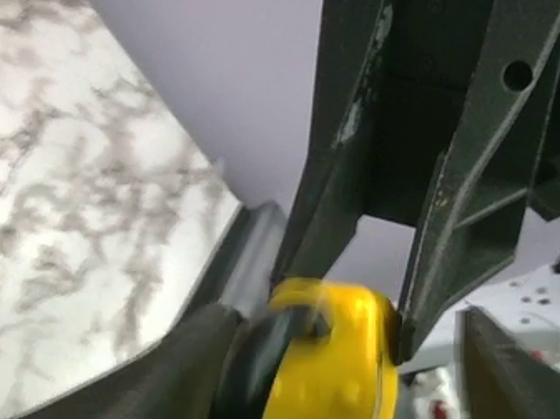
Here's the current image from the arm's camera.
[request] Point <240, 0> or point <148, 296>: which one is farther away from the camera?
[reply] Point <240, 0>.
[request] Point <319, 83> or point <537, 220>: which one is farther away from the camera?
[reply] Point <537, 220>.
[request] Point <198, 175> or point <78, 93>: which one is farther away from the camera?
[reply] Point <198, 175>.
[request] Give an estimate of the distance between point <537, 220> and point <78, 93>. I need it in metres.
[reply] About 0.533 meters.
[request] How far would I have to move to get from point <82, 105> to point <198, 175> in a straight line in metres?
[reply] About 0.156 meters.
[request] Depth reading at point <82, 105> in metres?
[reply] About 0.642 meters.
